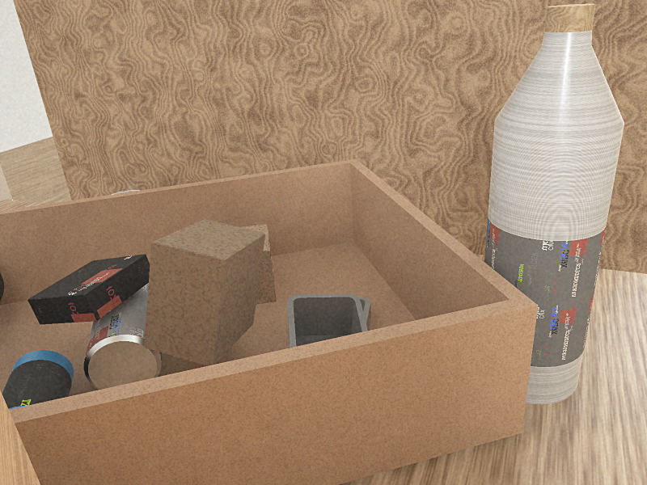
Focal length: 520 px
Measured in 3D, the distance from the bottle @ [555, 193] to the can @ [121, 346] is thirty-seven centimetres.
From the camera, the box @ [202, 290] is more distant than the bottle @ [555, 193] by seven centimetres.
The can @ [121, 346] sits forty-six centimetres from the camera.
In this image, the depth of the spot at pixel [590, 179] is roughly thirty-six centimetres.
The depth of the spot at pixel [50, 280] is sixty-six centimetres.
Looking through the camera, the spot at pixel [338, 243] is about seventy-five centimetres away.
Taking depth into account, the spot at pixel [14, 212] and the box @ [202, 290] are thirty-three centimetres apart.
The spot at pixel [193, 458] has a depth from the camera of thirty-four centimetres.
